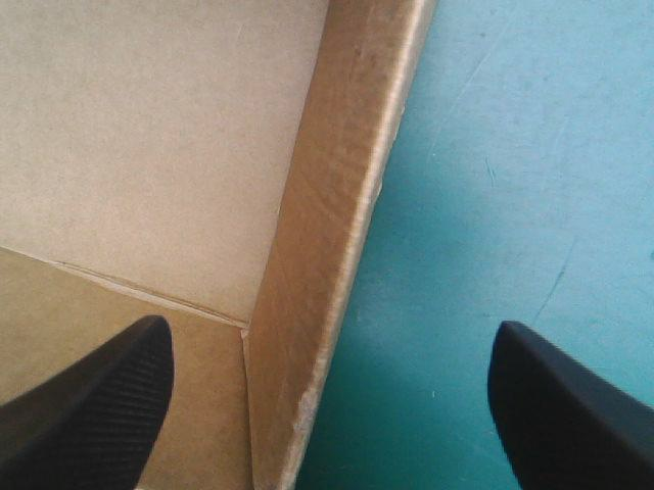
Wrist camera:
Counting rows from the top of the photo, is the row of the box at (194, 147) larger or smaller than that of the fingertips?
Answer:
smaller
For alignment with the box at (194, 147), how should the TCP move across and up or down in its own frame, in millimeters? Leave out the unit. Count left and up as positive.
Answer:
[+62, +23]
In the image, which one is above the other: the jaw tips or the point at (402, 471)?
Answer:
the jaw tips
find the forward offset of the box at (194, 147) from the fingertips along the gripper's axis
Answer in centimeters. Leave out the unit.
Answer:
12.5
